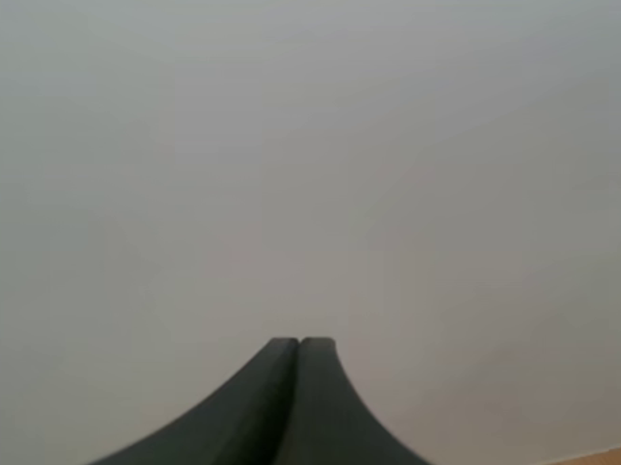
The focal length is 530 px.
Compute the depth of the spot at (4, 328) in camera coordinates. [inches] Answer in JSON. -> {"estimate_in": 16.2}
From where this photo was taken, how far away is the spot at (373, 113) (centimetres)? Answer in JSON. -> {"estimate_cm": 33.6}
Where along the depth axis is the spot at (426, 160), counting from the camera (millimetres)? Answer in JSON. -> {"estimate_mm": 357}
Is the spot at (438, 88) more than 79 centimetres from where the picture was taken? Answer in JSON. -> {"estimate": false}
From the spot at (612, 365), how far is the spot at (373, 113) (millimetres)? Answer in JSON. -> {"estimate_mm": 366}
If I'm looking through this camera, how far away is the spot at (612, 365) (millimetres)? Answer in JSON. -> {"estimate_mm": 494}
